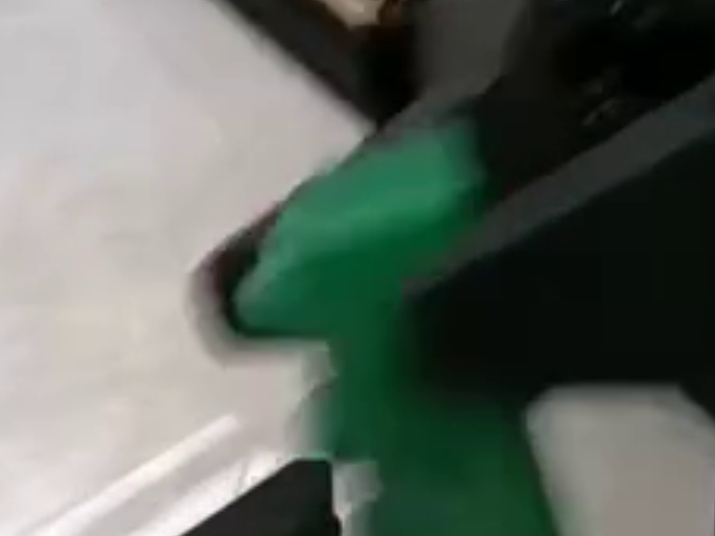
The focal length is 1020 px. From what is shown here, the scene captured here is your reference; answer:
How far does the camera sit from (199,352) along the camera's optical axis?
347 mm

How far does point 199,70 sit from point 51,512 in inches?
11.54

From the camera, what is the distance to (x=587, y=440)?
0.425 m

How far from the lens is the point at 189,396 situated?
12.90 inches

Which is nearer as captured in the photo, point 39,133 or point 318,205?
point 318,205

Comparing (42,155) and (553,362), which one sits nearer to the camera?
(553,362)

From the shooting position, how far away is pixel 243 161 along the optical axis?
0.465m

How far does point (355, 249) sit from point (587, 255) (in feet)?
0.088

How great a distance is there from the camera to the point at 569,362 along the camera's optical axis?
4.00 inches

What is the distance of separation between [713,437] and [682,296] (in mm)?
415

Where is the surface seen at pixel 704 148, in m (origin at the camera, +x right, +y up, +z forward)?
(0.036, 0.012, 0.103)

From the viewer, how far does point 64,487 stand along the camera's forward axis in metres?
0.276

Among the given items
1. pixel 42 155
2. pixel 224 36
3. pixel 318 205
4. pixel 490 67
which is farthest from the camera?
pixel 224 36

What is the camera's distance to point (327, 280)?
115 mm

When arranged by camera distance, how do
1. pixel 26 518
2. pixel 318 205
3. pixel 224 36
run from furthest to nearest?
pixel 224 36 > pixel 26 518 > pixel 318 205

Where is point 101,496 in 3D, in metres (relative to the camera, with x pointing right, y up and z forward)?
(-0.070, -0.063, 0.280)

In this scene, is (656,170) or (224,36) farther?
(224,36)

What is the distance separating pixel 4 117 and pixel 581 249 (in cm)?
34.1

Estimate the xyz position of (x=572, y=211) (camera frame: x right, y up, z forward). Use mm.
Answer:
(21, 5, 100)

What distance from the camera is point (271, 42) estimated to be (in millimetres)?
586

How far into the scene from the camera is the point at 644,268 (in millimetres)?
103

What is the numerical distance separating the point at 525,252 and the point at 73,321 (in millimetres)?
254
